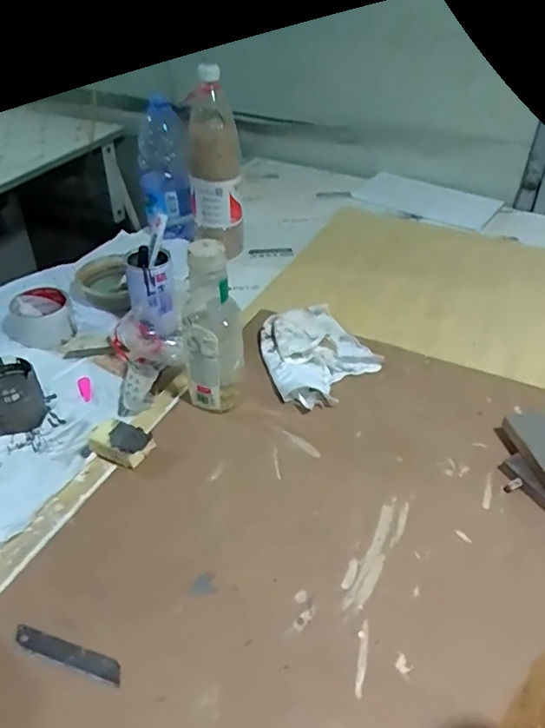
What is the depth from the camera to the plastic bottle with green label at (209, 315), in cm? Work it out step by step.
Opposite edges: (205, 238), (218, 412)
Actual size across the line of sight ≈ 19.4 cm
Size in pixels = √((218 − 205)² + (412 − 238)²) = 174 px
Focal length ≈ 560 px
Distance from the camera = focal length × actual size ÷ size in pixels = 560 × 19.4 ÷ 174 = 62.4 cm
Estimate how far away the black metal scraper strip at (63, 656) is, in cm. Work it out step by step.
Opposite edges: (16, 632), (120, 675)
Actual size across the line of sight ≈ 9.0 cm
Size in pixels = √((120 − 16)² + (675 − 632)²) = 113 px
Distance from the camera = focal length × actual size ÷ size in pixels = 560 × 9.0 ÷ 113 = 44.6 cm
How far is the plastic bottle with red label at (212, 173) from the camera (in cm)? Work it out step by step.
Opposite edges: (218, 66), (226, 255)
Actual size across the line of sight ≈ 31.7 cm
Size in pixels = √((226 − 218)² + (255 − 66)²) = 189 px
Distance from the camera = focal length × actual size ÷ size in pixels = 560 × 31.7 ÷ 189 = 93.9 cm
